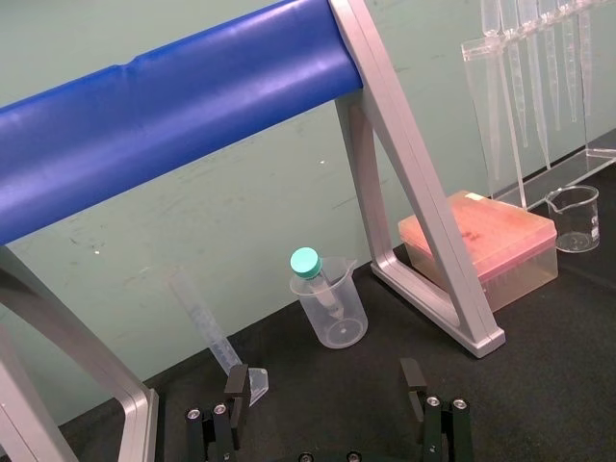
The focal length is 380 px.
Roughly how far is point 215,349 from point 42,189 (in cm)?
18.3

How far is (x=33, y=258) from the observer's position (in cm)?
61.5

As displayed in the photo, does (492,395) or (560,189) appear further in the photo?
(560,189)

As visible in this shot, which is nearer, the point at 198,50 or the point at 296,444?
the point at 198,50

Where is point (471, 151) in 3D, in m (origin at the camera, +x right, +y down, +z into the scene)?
(0.321, -0.160, 0.764)

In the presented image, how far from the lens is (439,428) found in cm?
13.0

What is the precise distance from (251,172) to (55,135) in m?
0.43

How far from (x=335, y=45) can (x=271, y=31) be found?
0.04m

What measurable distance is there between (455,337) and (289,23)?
253mm

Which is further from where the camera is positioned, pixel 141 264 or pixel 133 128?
pixel 141 264

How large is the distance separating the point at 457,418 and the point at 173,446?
295mm

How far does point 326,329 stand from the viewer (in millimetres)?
340

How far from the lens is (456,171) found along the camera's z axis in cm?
77.0

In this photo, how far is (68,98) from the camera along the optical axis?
223 mm

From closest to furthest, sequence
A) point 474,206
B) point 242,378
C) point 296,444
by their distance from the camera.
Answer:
point 242,378 < point 296,444 < point 474,206

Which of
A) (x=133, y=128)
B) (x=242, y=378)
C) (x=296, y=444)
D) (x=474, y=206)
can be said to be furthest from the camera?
(x=474, y=206)

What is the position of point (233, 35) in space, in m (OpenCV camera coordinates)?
(-0.048, -0.121, 0.233)

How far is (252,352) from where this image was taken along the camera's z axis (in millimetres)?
390

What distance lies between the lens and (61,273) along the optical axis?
2.086ft

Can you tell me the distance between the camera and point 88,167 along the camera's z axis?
228 mm

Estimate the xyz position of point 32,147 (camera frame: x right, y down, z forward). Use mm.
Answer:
(-164, -49, 223)

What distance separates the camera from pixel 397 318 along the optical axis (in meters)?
0.35

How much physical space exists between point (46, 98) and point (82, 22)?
414mm
